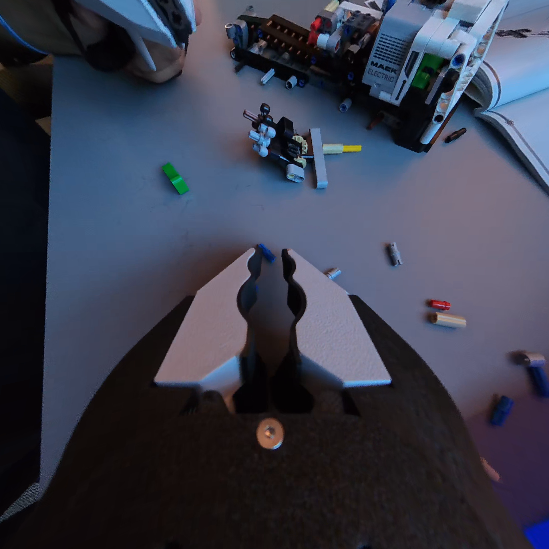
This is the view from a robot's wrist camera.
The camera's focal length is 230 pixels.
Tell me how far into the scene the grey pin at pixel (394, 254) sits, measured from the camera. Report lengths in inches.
Around 6.1 inches
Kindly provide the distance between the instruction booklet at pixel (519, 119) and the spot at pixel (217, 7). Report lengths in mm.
Around 325 millimetres
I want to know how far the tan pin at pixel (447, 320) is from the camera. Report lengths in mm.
Around 137 millimetres
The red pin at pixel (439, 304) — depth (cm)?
Around 14.2 centimetres
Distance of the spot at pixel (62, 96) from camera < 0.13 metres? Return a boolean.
False
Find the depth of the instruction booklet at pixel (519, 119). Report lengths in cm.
Around 18.0 centimetres
